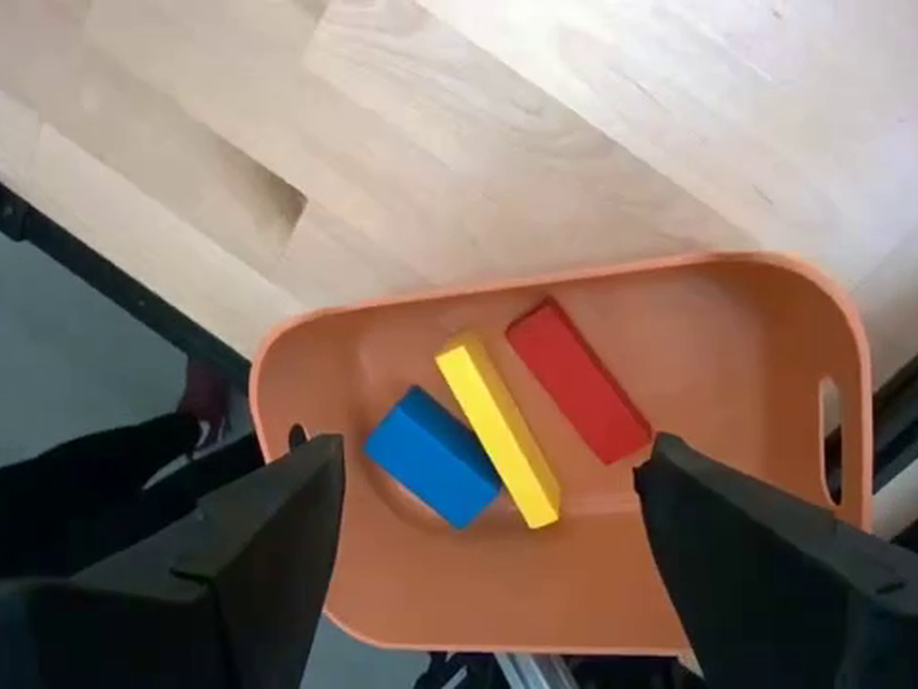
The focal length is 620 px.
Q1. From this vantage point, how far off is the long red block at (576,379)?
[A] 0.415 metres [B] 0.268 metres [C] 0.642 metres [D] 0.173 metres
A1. [B]

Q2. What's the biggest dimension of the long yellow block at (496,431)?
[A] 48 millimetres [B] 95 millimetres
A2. [B]

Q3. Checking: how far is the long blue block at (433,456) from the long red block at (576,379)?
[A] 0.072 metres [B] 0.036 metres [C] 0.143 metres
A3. [A]

